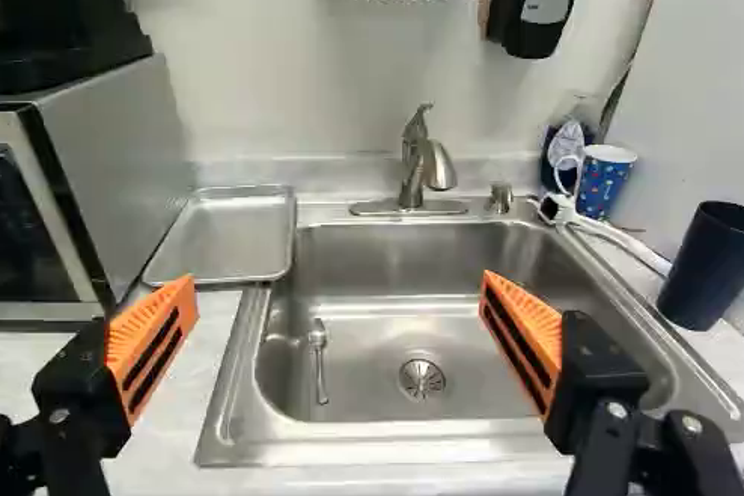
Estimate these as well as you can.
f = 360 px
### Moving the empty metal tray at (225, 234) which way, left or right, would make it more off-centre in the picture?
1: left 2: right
1

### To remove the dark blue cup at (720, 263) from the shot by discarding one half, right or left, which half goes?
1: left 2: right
2

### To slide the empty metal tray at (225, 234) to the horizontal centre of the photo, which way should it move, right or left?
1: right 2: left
1

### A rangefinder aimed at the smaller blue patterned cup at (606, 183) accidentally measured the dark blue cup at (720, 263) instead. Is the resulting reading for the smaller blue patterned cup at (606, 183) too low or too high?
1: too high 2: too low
2

